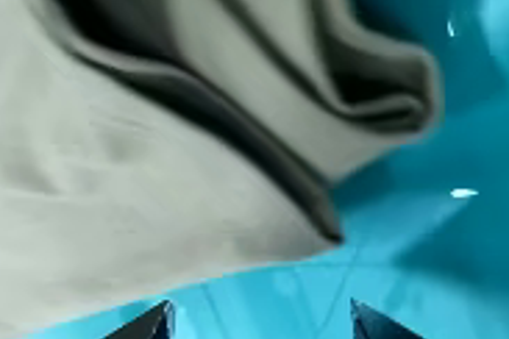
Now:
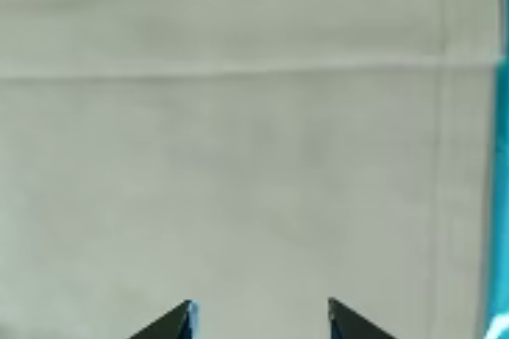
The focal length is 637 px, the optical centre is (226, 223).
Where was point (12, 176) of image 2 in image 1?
out of view
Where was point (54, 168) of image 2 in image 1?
out of view
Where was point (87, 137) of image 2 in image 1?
out of view
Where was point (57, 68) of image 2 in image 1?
out of view
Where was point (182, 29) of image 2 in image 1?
out of view
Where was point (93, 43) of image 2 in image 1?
out of view
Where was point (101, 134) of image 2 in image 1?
out of view
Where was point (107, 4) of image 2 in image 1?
out of view
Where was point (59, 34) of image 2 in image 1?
out of view
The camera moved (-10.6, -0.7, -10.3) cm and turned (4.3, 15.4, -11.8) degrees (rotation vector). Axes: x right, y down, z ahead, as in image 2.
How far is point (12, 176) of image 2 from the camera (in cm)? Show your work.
In image 1: out of view, so can't triangulate
Depth ~ 36.4 cm
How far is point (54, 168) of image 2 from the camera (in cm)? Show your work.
In image 1: out of view, so can't triangulate
Depth ~ 34.9 cm
